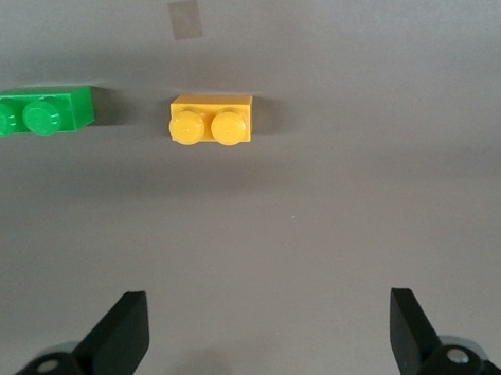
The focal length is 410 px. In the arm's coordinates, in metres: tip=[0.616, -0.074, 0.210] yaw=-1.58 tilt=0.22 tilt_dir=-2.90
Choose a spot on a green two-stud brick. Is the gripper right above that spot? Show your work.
Green two-stud brick: pixel (38, 111)
Going straight down, the gripper lands at: (271, 140)
Error right in the image ≈ -0.167 m
Error up in the image ≈ 0.044 m
Image right, in the arm's axes = (cos(yaw), sin(yaw)) = (cos(-1.58), sin(-1.58)) = (-0.009, -1.000)
Image up, in the arm's axes = (-sin(yaw), cos(yaw)) = (1.000, -0.009)
Move = error right × image right + error up × image up = -0.167 × (-0.009, -1.000) + 0.044 × (1.000, -0.009) = (0.046, 0.167) m
New position = tip + move = (0.616, -0.074) + (0.046, 0.167) = (0.662, 0.093) m
Distance to move = √(0.046² + 0.167²) = 0.173 m
Lined up (within 0.02 m)? 0.173 ≥ 0.02, so no
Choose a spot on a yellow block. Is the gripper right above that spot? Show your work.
Yellow block: pixel (211, 118)
Going straight down, the gripper lands at: (271, 140)
Error right in the image ≈ -0.045 m
Error up in the image ≈ 0.032 m
Image right, in the arm's axes = (cos(yaw), sin(yaw)) = (cos(-1.58), sin(-1.58)) = (-0.009, -1.000)
Image up, in the arm's axes = (-sin(yaw), cos(yaw)) = (1.000, -0.009)
Move = error right × image right + error up × image up = -0.045 × (-0.009, -1.000) + 0.032 × (1.000, -0.009) = (0.032, 0.045) m
New position = tip + move = (0.616, -0.074) + (0.032, 0.045) = (0.648, -0.029) m
Distance to move = √(0.032² + 0.045²) = 0.055 m
Lined up (within 0.02 m)? 0.055 ≥ 0.02, so no
